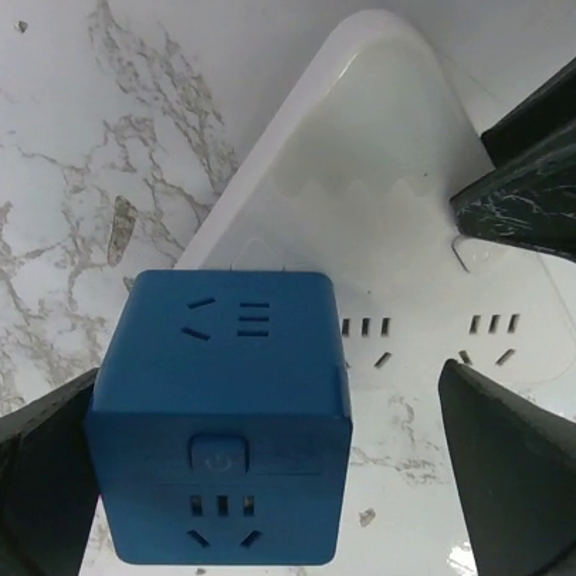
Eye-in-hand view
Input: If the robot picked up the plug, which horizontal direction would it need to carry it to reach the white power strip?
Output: right
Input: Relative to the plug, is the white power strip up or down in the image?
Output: up
